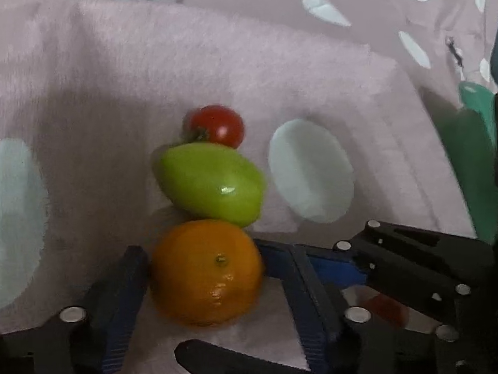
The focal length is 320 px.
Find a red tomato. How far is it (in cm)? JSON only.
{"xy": [215, 126], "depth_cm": 15.6}
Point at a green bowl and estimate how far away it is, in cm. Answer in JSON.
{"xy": [474, 112], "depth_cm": 20.5}
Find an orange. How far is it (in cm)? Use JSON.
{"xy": [207, 273], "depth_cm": 10.5}
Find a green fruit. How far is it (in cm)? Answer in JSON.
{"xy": [211, 183], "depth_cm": 13.3}
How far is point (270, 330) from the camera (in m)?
0.143
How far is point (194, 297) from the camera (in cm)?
10.3
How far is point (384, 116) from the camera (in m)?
0.236
